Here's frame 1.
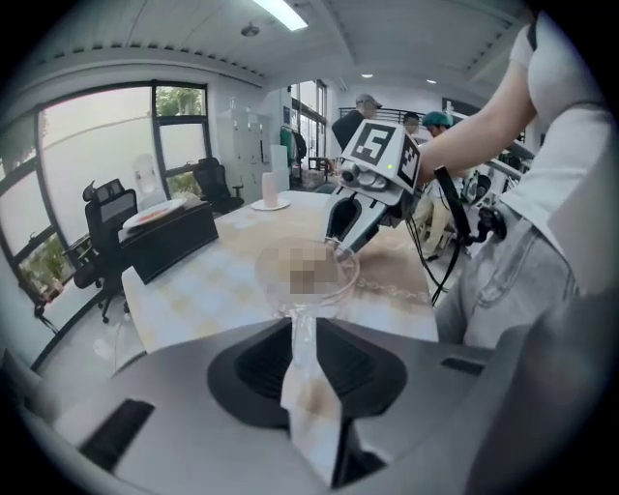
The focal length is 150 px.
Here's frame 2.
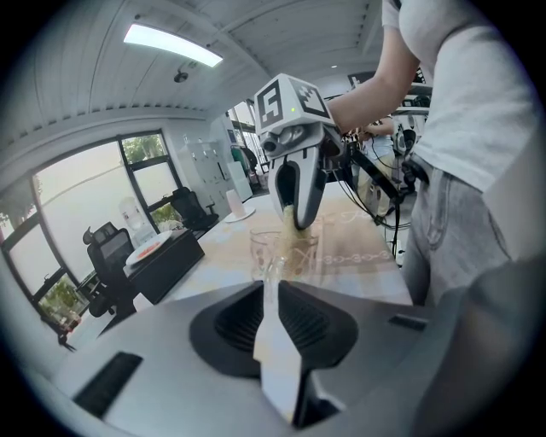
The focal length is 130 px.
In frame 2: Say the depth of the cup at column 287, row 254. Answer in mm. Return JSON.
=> {"answer_mm": 159}
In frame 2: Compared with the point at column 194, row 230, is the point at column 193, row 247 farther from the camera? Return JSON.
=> {"answer": false}
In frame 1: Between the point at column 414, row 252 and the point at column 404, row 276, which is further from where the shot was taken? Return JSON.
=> {"answer": "point at column 414, row 252"}
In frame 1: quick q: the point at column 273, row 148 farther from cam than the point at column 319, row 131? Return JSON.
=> {"answer": false}
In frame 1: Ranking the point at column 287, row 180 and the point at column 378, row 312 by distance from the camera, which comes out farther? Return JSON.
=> {"answer": "point at column 287, row 180"}
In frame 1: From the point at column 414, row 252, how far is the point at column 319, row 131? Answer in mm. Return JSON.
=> {"answer_mm": 5252}
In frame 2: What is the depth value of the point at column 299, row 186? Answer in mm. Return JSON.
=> {"answer_mm": 156}
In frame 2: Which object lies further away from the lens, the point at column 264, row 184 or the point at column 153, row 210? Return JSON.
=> {"answer": "point at column 264, row 184"}
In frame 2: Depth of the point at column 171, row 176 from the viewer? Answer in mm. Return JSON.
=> {"answer_mm": 2234}
